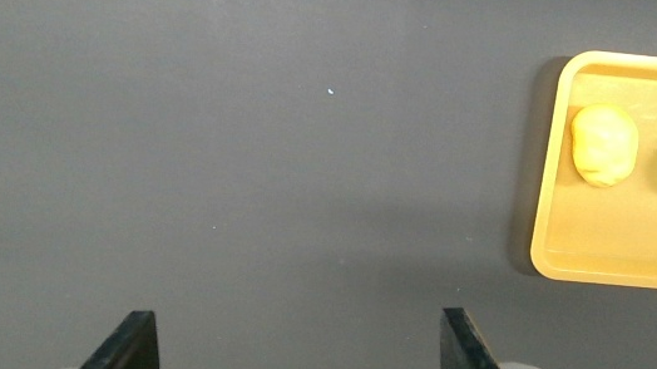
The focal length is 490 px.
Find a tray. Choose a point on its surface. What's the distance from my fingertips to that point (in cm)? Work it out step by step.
Where the fingertips would meet: pixel (300, 341), depth ~ 16.4 cm
Tray: pixel (628, 246), depth ~ 58.5 cm
Ahead = object depth - fingertip depth = 58.5 - 16.4 = 42.1 cm
Right of the fingertips ~ 37.2 cm
Down from the fingertips ~ 4.6 cm
Distance = sqrt(ahead**2 + right**2 + down**2) = sqrt(42.1**2 + 37.2**2 + 4.6**2) = 56.4 cm
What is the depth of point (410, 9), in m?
0.547
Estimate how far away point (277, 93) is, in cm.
56.4
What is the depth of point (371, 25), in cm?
55.0
